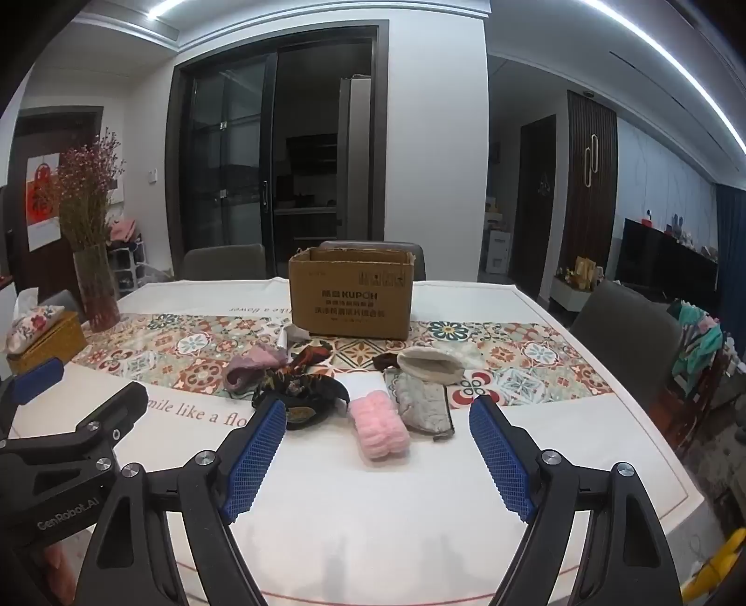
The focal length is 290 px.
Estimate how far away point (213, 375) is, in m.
0.437
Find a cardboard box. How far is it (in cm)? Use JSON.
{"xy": [343, 291], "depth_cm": 52.9}
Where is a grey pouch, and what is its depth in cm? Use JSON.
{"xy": [428, 400], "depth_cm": 39.1}
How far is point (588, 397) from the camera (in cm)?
39.3
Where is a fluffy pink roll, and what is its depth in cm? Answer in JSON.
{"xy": [382, 432], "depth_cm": 30.5}
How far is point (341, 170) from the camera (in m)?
1.726
